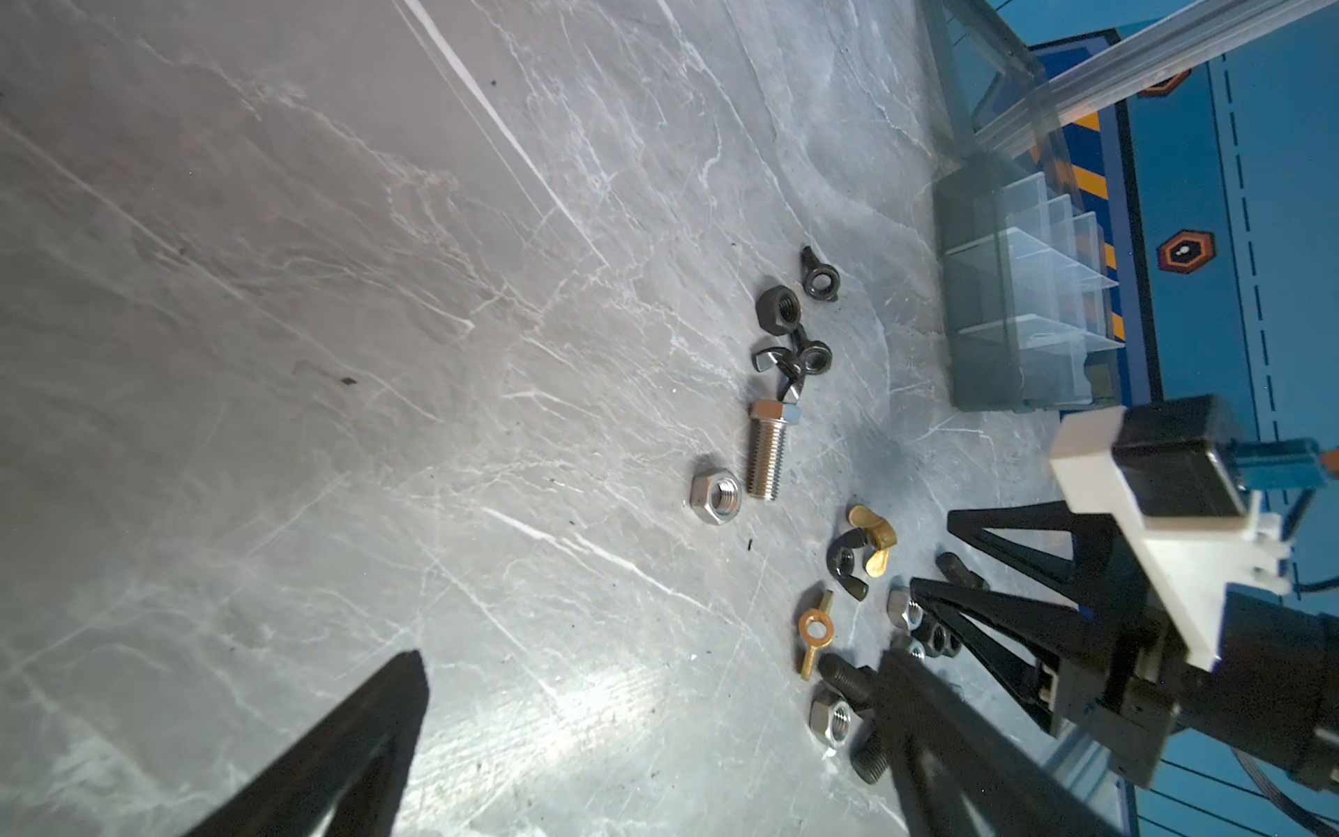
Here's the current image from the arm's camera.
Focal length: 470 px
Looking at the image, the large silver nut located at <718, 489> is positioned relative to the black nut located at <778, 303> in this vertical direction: down.
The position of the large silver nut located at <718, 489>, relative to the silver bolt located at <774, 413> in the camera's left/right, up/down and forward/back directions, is 3 centimetres left, 4 centimetres down and 1 centimetre back.
